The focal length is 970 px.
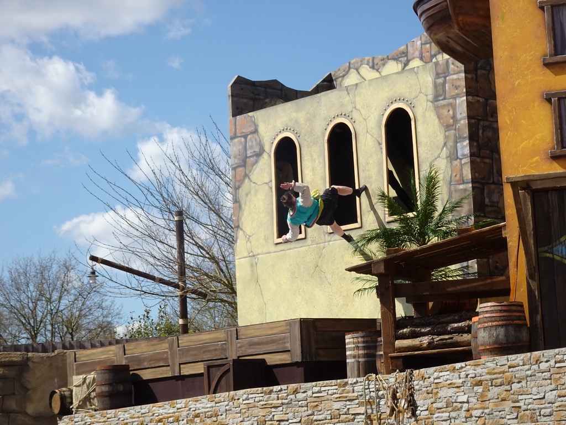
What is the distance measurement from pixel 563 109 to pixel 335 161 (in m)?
7.53

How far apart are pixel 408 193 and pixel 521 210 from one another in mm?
7024

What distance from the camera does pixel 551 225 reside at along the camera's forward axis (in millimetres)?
12000

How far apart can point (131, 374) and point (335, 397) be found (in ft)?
18.6

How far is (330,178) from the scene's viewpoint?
18922mm

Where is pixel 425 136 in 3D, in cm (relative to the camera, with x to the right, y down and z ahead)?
(258, -137, 1758)

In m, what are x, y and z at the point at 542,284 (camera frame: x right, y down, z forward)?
(3.22, 0.89, 12.04)

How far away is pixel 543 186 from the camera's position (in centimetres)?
1179

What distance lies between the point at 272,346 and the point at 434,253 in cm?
324

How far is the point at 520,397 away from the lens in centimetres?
1074

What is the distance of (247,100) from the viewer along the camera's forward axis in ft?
70.0

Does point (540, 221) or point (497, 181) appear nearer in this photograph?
point (540, 221)

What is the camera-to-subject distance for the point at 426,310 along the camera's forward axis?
15117mm

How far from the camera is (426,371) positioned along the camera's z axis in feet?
39.1

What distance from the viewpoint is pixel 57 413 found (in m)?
18.0

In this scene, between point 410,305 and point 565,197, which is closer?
point 565,197

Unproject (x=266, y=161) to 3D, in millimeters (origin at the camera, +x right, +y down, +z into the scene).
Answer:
(-338, -1060, 20094)

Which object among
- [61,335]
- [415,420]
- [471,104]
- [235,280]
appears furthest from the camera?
[61,335]

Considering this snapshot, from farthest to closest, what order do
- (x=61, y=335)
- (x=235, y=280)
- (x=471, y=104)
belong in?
(x=61, y=335), (x=235, y=280), (x=471, y=104)

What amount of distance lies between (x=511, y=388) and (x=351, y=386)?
261 cm

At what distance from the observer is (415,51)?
70.5ft

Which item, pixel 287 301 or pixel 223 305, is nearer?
pixel 287 301

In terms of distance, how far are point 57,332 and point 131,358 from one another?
1963cm
